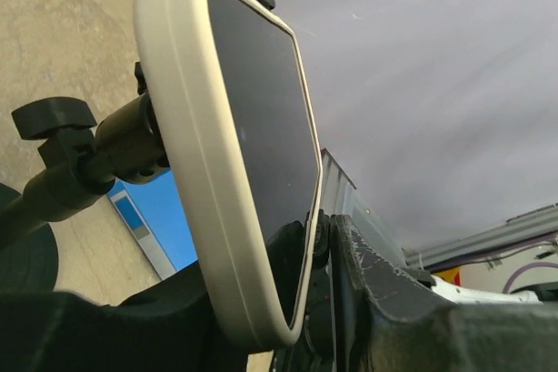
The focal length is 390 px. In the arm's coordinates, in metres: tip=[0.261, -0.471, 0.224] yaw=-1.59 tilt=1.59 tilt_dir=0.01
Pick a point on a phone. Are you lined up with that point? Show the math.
Phone: pixel (215, 44)
Going straight down, the gripper lands at: (43, 343)
Gap right in the picture ≈ -0.077 m (as if seen from straight overhead; perspective puts the point's pixel right of the landing spot)
Gap up in the picture ≈ -0.022 m (as if seen from straight overhead; perspective puts the point's pixel above the landing spot)
Picture right, in the arm's axes = (cos(yaw), sin(yaw)) = (cos(-1.59), sin(-1.59)) = (-0.019, -1.000)
Picture up, in the arm's axes = (-sin(yaw), cos(yaw)) = (1.000, -0.019)
Move = gap right × picture right + gap up × picture up = -0.077 × (-0.019, -1.000) + (-0.022) × (1.000, -0.019) = (-0.021, 0.077) m
Target = tip + move = (0.261, -0.471) + (-0.021, 0.077) = (0.240, -0.394) m
Length of the move = √((-0.021)² + 0.077²) = 0.080 m
Lined up (within 0.02 m)? 0.080 ≥ 0.02, so no
